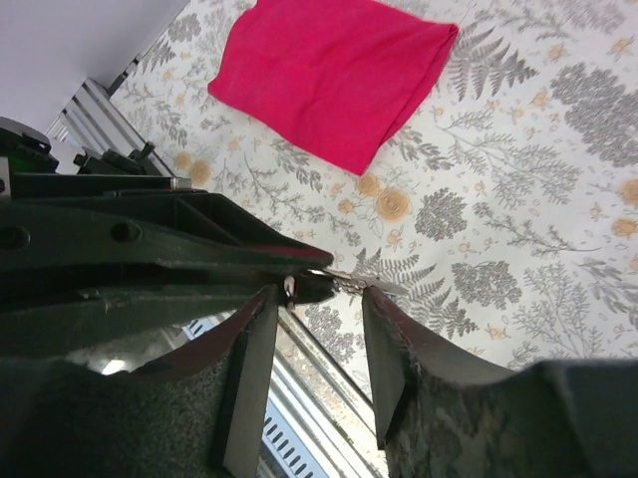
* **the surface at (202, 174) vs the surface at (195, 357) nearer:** the surface at (195, 357)
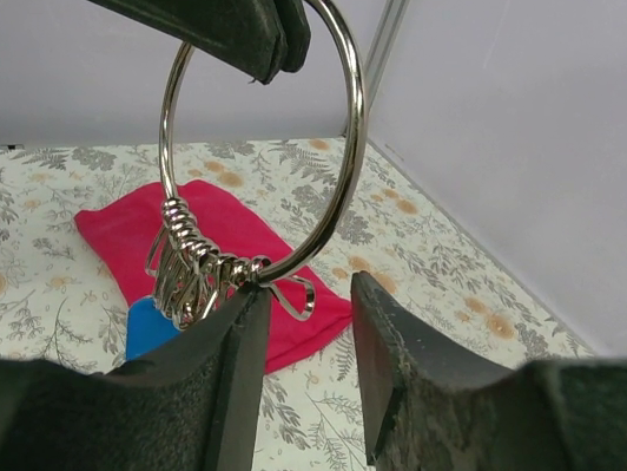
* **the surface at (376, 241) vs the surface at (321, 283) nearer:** the surface at (321, 283)
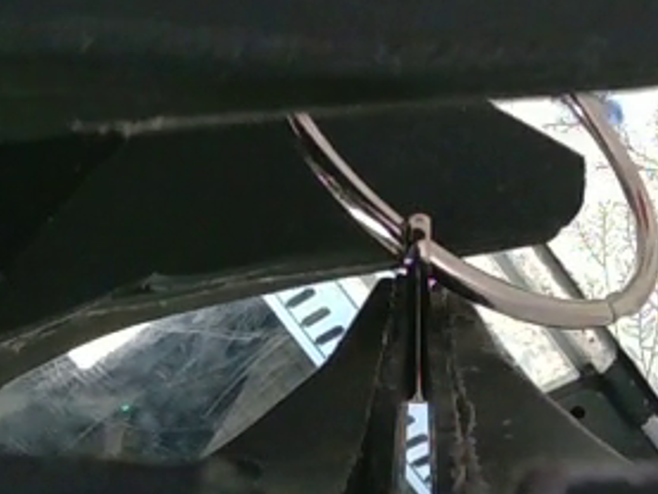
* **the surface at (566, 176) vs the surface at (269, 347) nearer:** the surface at (566, 176)
